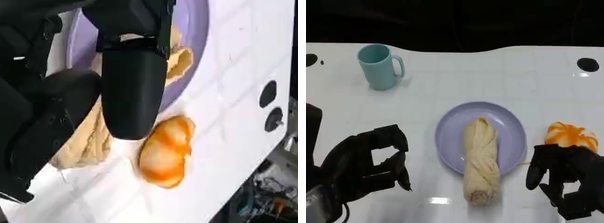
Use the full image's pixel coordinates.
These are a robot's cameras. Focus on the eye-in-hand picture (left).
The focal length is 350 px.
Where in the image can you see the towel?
(80, 139)

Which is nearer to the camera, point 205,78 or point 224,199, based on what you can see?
point 205,78

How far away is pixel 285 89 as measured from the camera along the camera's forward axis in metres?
0.730

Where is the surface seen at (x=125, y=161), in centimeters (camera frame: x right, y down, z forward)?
(-3.1, 6.5, 46.6)

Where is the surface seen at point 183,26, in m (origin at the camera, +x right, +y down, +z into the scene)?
(0.042, -0.106, 0.422)

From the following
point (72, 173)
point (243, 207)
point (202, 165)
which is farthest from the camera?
point (243, 207)

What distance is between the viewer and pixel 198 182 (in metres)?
0.631

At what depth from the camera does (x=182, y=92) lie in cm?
44.4

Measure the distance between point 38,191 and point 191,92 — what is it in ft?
0.810

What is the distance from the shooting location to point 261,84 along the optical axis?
0.648 metres

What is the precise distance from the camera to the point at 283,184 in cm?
247.1

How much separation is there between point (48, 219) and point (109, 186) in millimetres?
89

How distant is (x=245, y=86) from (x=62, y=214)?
0.369 m

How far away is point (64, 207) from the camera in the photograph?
42.1 centimetres

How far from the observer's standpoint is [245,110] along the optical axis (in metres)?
0.646

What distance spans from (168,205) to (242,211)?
3.025ft

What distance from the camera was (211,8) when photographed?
456 millimetres

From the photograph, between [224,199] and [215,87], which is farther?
[224,199]
